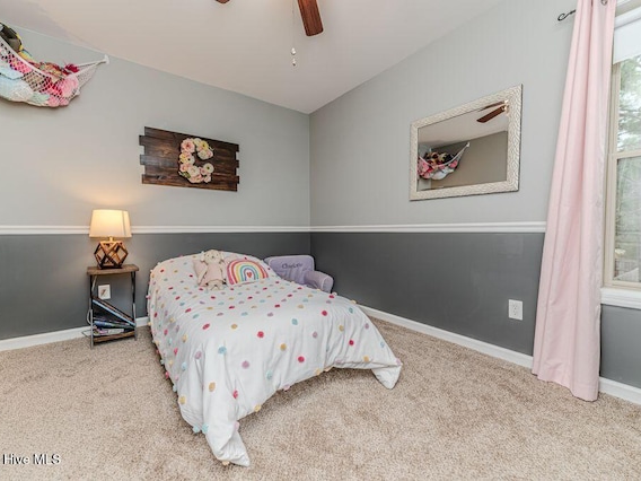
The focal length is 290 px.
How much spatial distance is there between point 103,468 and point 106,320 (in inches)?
63.3

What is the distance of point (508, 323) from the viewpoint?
6.56 feet

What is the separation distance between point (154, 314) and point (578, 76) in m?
3.11

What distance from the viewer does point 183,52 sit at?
2.43 m

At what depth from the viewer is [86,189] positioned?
2.41m

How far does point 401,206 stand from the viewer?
8.82 feet

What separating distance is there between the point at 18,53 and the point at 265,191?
7.13 feet

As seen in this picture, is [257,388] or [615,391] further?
[615,391]

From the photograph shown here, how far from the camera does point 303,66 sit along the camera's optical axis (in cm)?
265

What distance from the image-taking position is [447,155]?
2.30 meters

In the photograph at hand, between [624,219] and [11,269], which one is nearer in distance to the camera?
[624,219]

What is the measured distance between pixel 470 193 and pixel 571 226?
66cm

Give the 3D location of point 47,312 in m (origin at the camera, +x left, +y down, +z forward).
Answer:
(2.19, 0.58, 2.29)

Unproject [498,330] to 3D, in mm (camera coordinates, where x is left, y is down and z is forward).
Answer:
(-1255, 634, 2051)

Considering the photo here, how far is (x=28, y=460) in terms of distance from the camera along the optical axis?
113 cm

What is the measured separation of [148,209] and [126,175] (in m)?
0.34

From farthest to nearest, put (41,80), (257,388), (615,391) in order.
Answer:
(41,80), (615,391), (257,388)

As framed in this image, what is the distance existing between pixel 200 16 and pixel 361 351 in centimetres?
248

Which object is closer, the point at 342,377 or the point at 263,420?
the point at 263,420

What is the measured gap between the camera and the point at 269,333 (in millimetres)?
1368

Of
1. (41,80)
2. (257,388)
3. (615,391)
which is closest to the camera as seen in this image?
(257,388)

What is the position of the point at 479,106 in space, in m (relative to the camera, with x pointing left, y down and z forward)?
(-1.14, -0.96, 2.08)

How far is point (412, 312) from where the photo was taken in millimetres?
2610
